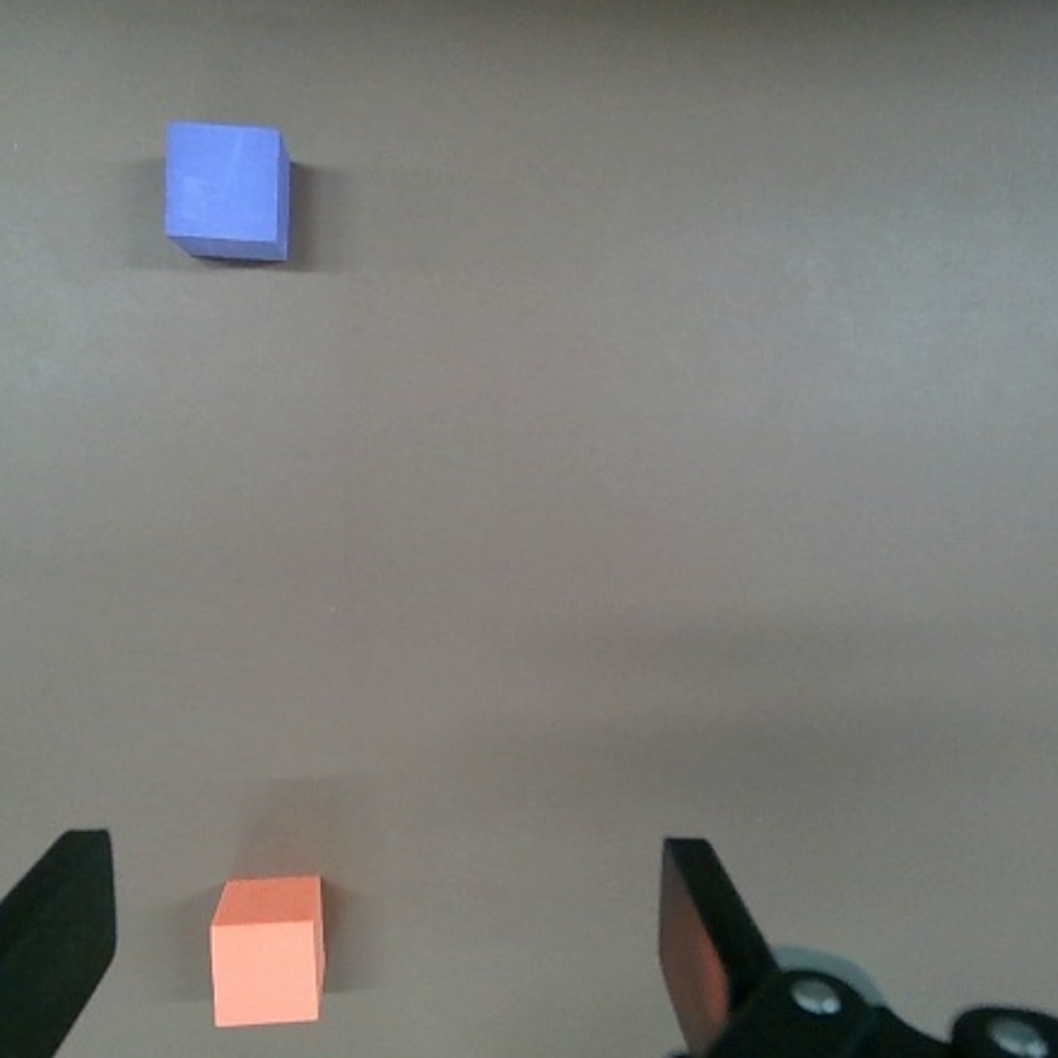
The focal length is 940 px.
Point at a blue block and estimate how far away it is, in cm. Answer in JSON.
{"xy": [227, 172], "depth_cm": 49.6}
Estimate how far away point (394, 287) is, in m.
0.570
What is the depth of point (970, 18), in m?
0.584
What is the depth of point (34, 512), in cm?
56.5
